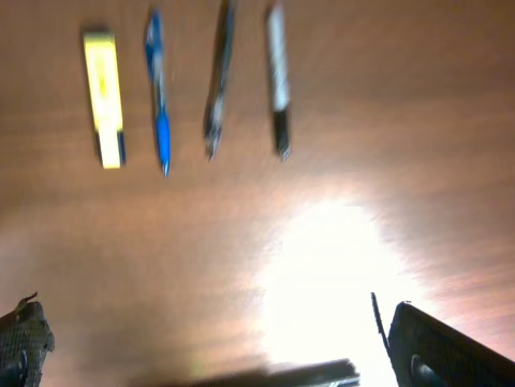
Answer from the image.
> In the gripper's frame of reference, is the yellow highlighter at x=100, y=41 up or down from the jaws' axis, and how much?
2.6 in up
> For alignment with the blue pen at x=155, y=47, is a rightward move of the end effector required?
no
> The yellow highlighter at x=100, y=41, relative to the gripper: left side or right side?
left
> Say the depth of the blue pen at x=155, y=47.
12.4 in
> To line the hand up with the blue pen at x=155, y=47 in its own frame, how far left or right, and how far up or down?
2.4 in left; 2.4 in up
